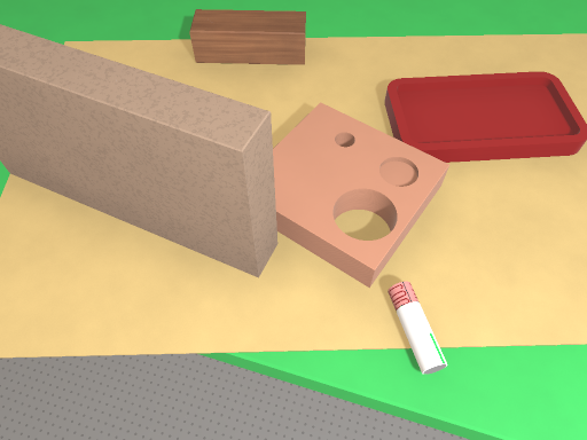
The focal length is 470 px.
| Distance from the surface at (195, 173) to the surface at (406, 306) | 7 in |
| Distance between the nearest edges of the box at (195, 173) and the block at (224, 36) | 7 in |
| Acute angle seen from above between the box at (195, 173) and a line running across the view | 25 degrees |
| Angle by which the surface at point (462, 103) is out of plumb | 90 degrees |
